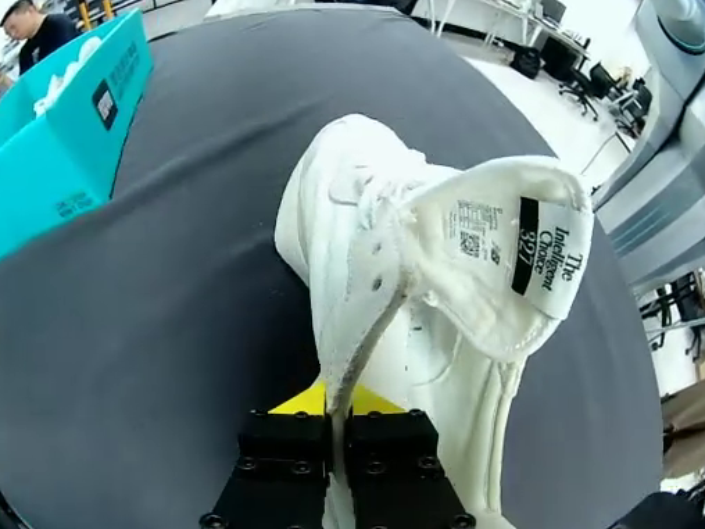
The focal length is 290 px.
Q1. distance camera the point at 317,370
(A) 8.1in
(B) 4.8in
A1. A

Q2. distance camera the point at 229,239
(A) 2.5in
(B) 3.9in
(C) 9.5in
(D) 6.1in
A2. C

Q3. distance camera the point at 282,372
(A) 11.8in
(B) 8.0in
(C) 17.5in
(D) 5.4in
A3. B

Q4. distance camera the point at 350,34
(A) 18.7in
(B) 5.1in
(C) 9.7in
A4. A

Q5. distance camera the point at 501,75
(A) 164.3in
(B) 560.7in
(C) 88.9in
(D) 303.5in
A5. C

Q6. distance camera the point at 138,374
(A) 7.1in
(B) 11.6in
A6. A

